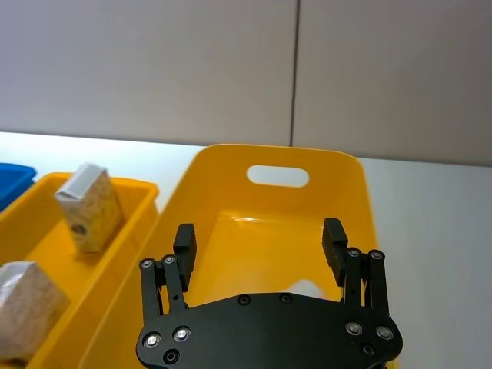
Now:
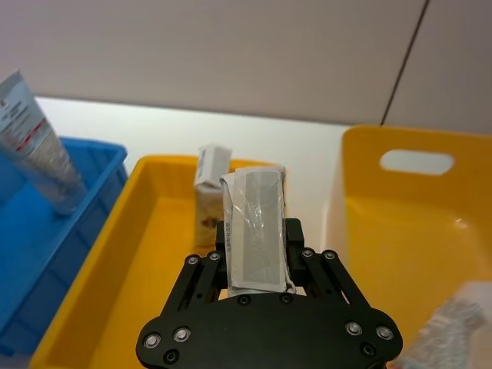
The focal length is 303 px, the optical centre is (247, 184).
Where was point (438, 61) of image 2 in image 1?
[322, 88]
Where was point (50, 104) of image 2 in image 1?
[3, 136]
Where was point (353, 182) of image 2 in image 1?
[231, 196]
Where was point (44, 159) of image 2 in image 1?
out of view
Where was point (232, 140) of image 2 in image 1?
[151, 163]
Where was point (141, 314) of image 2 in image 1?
hidden
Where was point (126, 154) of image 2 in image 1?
[36, 173]
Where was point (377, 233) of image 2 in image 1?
[250, 242]
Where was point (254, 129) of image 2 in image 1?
[174, 154]
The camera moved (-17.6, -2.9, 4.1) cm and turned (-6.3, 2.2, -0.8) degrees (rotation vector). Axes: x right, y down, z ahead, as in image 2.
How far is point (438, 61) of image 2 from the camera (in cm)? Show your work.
Match in image 1: (322, 88)
Lens distortion: small
Corrected for the turn = (322, 88) rotated by (6.3, -2.2, 0.8) degrees = (314, 52)
Parallax in x = 314 - 438 = -124 px
Pixels from centre = 314 - 247 = 67 px
Depth = (focal length * move right - pixels from centre * move ahead) / parallax = (303 * (-17.6) - 67 * 4.1) / (-124) = (-5332.8 - 274.7) / (-124) = -5607.5 / (-124) = 45.2 cm
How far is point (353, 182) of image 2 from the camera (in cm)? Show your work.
Match in image 1: (231, 196)
Lens distortion: small
Corrected for the turn = (231, 196) rotated by (6.3, -2.2, 0.8) degrees = (219, 162)
Parallax in x = 219 - 353 = -134 px
Pixels from centre = 219 - 247 = -28 px
Depth = (focal length * move right - pixels from centre * move ahead) / parallax = (303 * (-17.6) - (-28) * 4.1) / (-134) = (-5332.8 - (-114.8)) / (-134) = -5218 / (-134) = 38.9 cm
